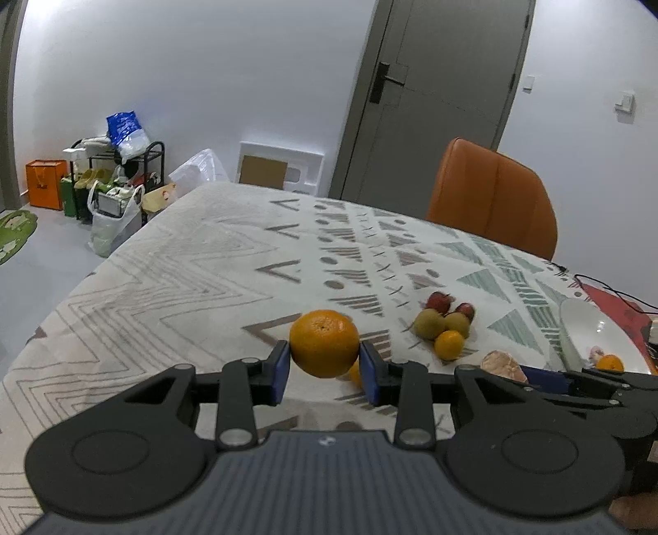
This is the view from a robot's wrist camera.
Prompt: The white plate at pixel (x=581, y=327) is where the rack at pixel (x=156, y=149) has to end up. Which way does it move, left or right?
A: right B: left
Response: A

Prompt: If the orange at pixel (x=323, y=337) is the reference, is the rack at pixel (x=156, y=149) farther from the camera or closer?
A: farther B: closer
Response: A

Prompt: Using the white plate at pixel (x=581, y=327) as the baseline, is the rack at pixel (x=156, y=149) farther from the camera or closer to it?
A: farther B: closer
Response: A

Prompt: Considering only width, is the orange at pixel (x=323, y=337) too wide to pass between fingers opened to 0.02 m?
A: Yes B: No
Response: A

